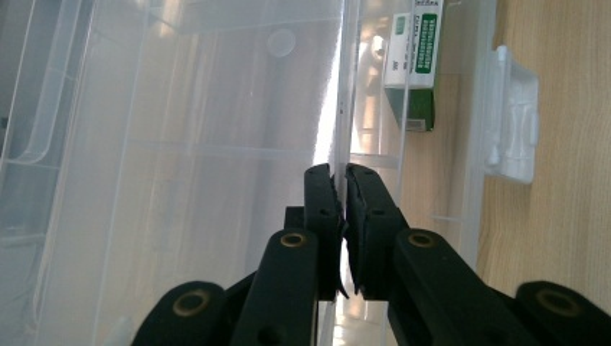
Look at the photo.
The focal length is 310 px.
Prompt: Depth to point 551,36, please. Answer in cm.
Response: 24

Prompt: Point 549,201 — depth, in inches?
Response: 9

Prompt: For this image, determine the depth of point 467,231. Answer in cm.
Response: 24

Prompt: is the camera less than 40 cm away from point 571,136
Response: Yes.

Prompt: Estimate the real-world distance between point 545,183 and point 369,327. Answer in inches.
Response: 7

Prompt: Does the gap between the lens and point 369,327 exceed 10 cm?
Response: Yes.

